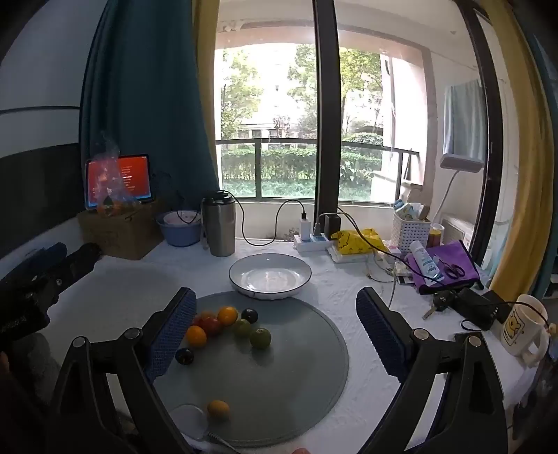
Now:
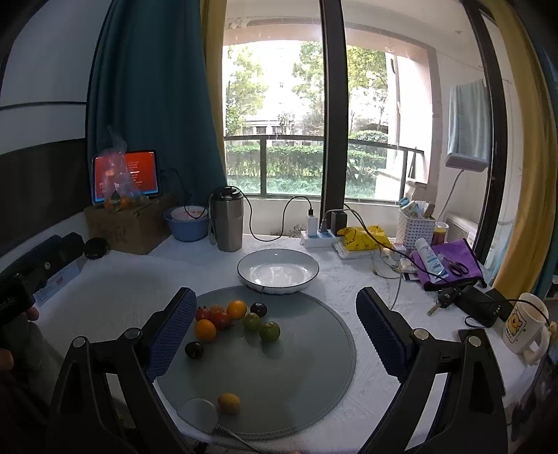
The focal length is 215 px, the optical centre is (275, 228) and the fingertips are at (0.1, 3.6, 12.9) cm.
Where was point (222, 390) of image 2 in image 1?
[212, 396]
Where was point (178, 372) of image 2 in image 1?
[169, 378]
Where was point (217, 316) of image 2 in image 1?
[207, 322]
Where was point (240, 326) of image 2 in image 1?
[230, 333]
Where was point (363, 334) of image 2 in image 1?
[357, 338]
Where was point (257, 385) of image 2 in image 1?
[248, 392]
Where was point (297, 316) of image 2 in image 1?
[288, 322]
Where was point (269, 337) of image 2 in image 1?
[260, 343]
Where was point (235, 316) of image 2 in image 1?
[225, 322]
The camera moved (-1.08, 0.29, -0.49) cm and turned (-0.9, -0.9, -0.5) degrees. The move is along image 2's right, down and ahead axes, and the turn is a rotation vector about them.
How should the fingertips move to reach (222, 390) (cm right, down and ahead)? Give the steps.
Match in image 1: (212, 396)
Lens distortion: too large to triangulate
Depth ≈ 21.2 cm
Right of the camera ≈ -6.9 cm
Down from the camera ≈ 20.8 cm
Offset = (right, down, depth) - fingertips = (-6.9, 20.8, 21.2) - (0.1, 3.6, 12.9) = (-7.0, 17.2, 8.3) cm
Between the fingers? no
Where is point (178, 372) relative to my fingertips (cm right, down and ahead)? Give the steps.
Match in image 1: (169, 378)
Lens distortion: too large to triangulate
Depth ≈ 22.6 cm
Right of the camera ≈ -13.6 cm
Down from the camera ≈ 20.1 cm
Offset = (right, down, depth) - fingertips = (-13.6, 20.1, 22.6) - (0.1, 3.6, 12.9) = (-13.7, 16.5, 9.7) cm
Between the fingers? no
